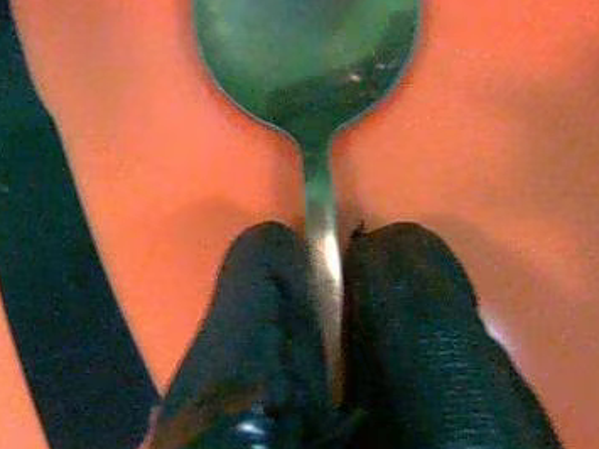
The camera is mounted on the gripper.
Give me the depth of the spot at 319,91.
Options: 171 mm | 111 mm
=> 111 mm
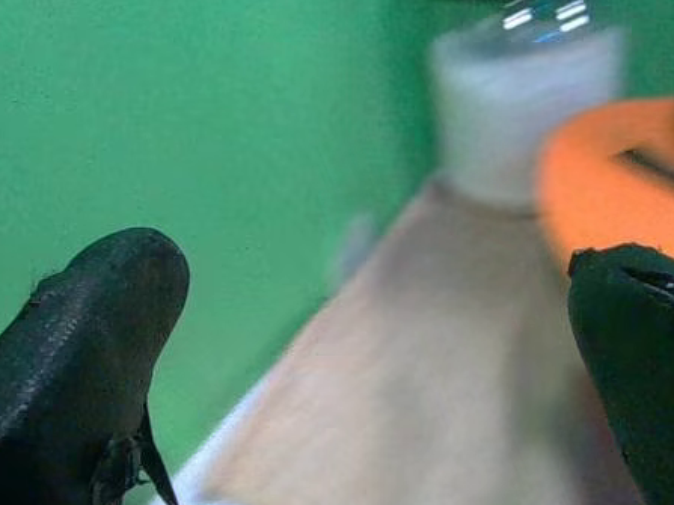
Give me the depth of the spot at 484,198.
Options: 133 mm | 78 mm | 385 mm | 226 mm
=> 385 mm
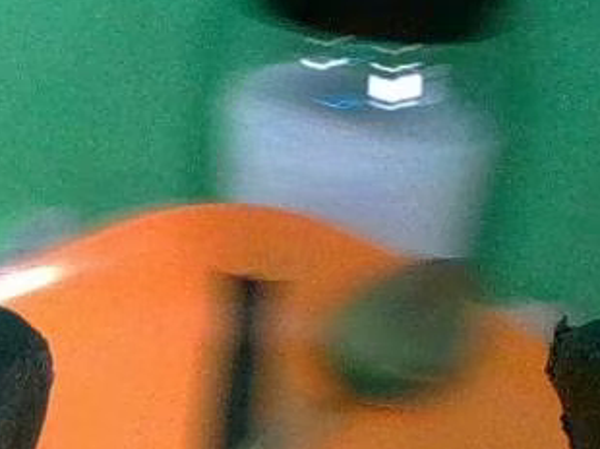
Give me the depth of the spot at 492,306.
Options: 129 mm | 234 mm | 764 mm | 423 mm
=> 234 mm
